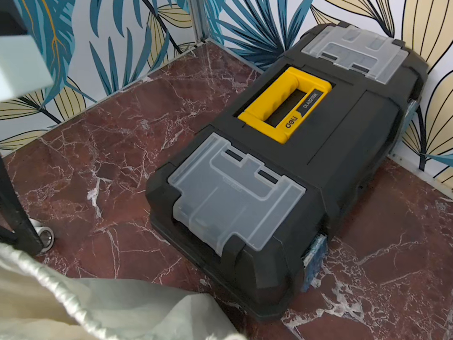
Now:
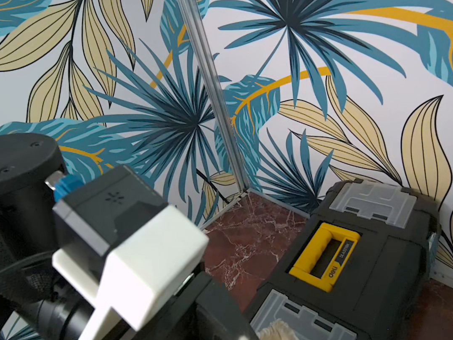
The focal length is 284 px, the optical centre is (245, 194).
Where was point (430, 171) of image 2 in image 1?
[434, 20]
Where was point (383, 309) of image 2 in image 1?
[342, 166]
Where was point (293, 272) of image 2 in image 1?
[243, 117]
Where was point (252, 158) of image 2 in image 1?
out of view
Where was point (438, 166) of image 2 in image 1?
[447, 13]
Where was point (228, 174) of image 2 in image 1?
[183, 12]
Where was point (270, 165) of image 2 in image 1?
[236, 2]
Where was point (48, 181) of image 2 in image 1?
moved
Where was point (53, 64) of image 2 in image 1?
out of view
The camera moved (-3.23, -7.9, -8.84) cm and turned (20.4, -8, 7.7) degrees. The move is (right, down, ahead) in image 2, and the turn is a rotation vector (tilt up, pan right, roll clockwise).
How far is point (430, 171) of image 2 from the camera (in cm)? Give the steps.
Match in image 1: (434, 20)
Lens distortion: small, but non-square pixels can throw off triangulation
Depth by eye: about 50.8 cm
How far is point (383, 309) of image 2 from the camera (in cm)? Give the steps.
Match in image 1: (342, 166)
Lens distortion: small, but non-square pixels can throw off triangulation
Depth by eye: about 37.6 cm
